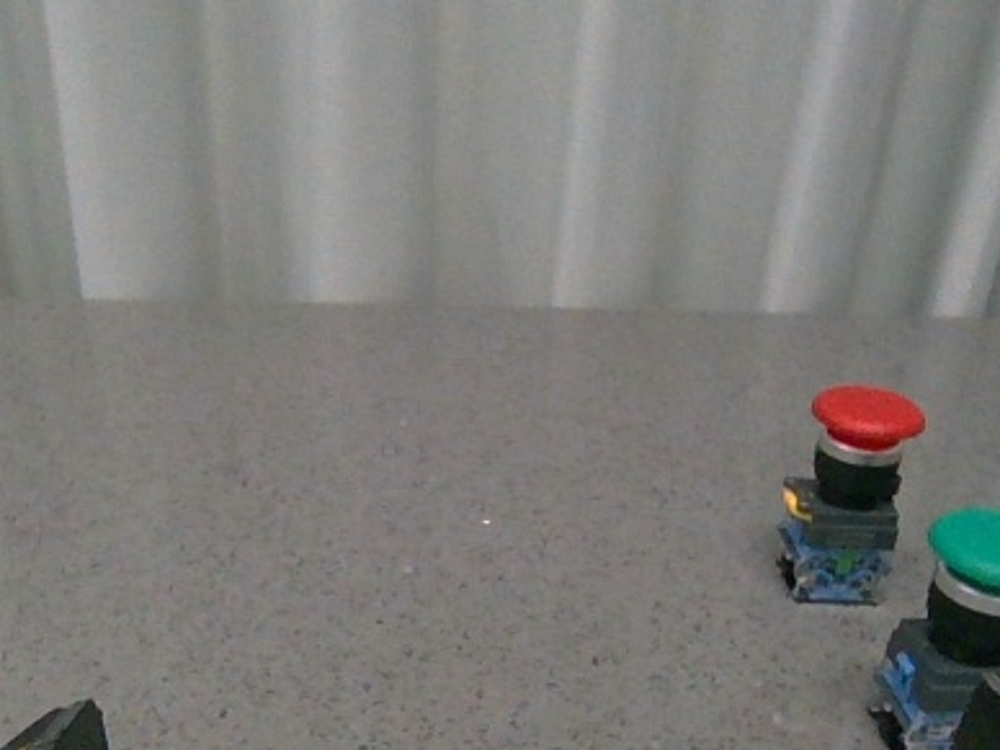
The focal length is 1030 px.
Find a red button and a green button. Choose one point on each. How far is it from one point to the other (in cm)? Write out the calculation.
Red button: at (869, 418), depth ≈ 35.6 cm
Green button: at (990, 547), depth ≈ 28.1 cm
Gap across the image ≈ 4.2 cm
Depth gap = 35.6 - 28.1 = 7.5 cm
Total distance = √(gap across the image² + depth gap²) = √(4.2² + 7.5²) = 8.6 cm
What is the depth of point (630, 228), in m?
0.67
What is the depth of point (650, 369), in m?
0.61
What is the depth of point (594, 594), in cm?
39.2
